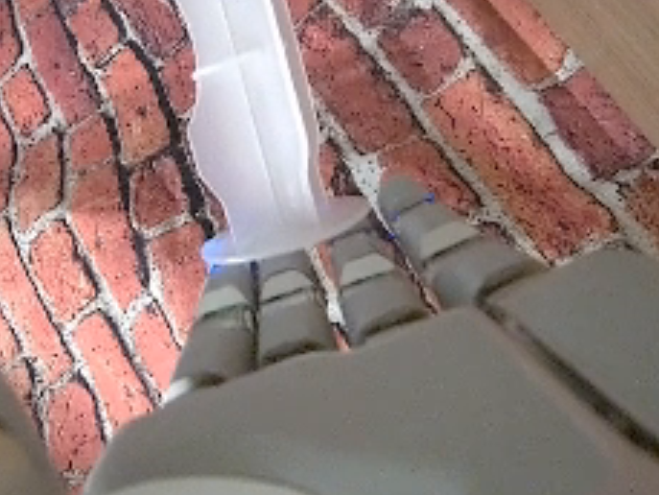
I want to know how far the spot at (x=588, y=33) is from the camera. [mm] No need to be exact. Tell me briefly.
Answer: It's roughly 506mm from the lens.
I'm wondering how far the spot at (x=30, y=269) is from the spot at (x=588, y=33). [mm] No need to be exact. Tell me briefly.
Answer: Approximately 542mm.
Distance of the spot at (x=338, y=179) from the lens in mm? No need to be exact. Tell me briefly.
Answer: It's about 567mm away.
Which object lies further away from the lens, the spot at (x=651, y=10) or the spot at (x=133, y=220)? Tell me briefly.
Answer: The spot at (x=133, y=220) is further.
